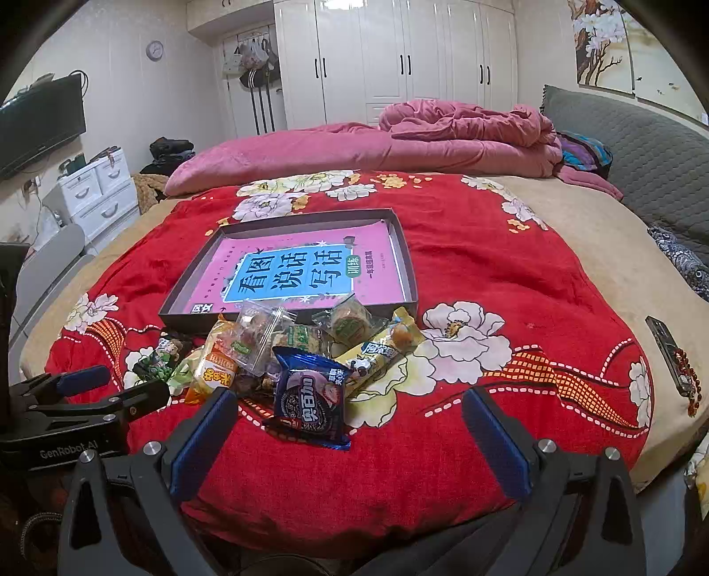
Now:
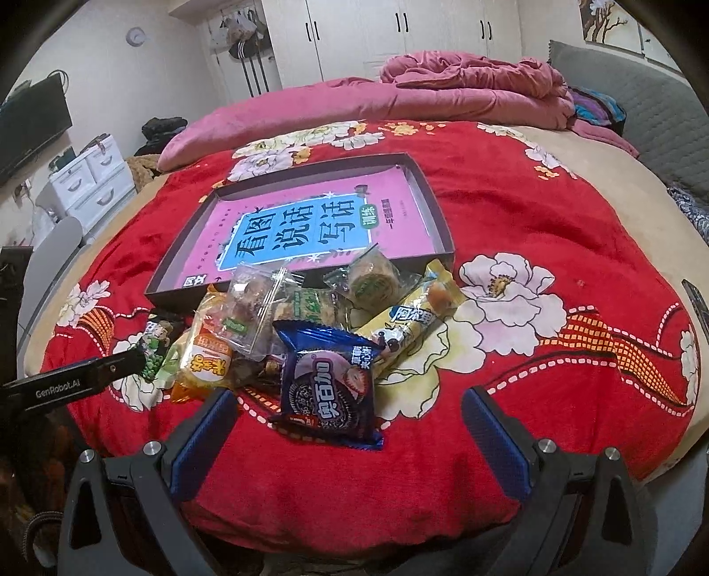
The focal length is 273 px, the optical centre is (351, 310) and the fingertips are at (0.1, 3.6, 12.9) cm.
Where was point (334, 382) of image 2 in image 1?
[315, 393]
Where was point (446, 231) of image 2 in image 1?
[413, 284]
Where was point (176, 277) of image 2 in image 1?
[185, 303]
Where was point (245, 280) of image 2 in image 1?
[251, 314]
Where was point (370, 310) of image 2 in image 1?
[347, 344]
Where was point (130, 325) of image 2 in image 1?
[141, 339]
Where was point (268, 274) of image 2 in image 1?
[269, 311]
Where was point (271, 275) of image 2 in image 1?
[271, 312]
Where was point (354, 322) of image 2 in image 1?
[334, 353]
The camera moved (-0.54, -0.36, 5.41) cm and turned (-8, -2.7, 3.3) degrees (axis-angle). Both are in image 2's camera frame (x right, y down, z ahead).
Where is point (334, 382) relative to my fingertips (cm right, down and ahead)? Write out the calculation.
Match in image 1: (315, 393)
Lens distortion: too large to triangulate
Depth ≈ 13.8 cm
Right of the camera = (x - centre x) * depth / focal length = (334 - 351) * 13.8 / 273 = -0.9 cm
Down from the camera = (y - centre y) * depth / focal length = (382 - 310) * 13.8 / 273 = 3.6 cm
Offset = (right, down, depth) - fingertips = (-0.9, 3.6, 13.8) - (0.1, 3.6, 12.9) = (-1.0, 0.0, 0.9) cm
Is that point where the fingertips would close? maybe
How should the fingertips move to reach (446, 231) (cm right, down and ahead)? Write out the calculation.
Match in image 1: (413, 284)
Lens distortion: too large to triangulate
Depth ≈ 21.6 cm
Right of the camera ≈ 8.1 cm
Down from the camera ≈ -6.7 cm
Offset = (right, down, depth) - fingertips = (8.1, -6.7, 21.6) - (0.1, 3.6, 12.9) = (8.0, -10.3, 8.7) cm
Is that point where the fingertips would close? no
